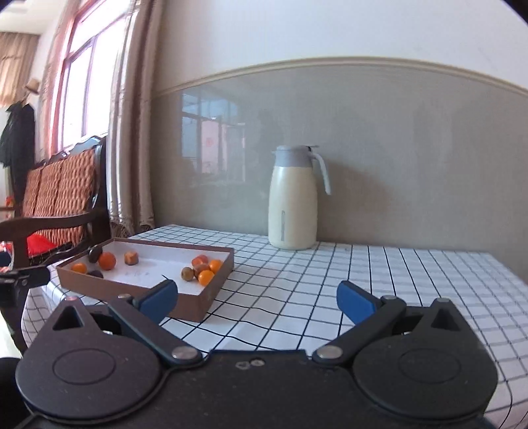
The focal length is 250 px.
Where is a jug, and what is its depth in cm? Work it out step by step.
Pixel: (292, 201)
Opposite edges: (294, 250), (304, 145)
Size in the image = √((304 − 294)² + (250 − 145)²) = 105 px
Physical size ≈ 27.7 cm
Depth = focal length × physical size / size in the image = 250 × 27.7 / 105 = 66.0 cm
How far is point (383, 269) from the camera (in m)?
0.51
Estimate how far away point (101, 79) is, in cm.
120.5
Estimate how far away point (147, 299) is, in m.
0.10
